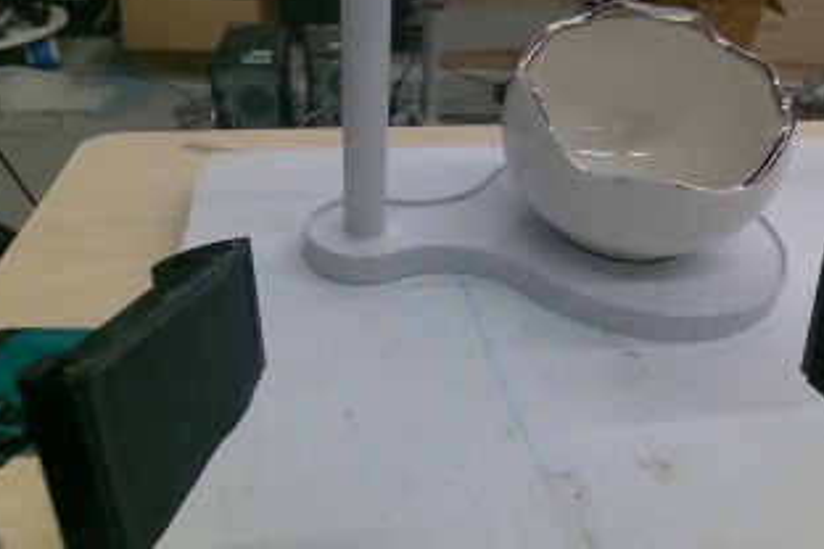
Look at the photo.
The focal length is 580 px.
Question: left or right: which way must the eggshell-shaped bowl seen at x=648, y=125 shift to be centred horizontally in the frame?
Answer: left

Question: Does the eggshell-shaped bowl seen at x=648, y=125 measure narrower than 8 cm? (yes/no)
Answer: no

